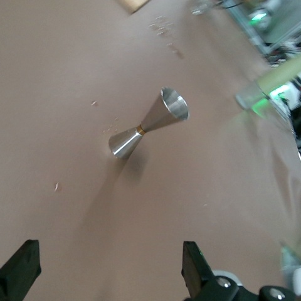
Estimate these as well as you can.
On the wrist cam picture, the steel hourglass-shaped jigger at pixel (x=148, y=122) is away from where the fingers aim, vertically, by 88 mm up.
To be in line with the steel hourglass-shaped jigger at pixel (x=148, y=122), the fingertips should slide 38 mm to the right.
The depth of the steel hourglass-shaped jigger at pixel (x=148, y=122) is 314 mm.
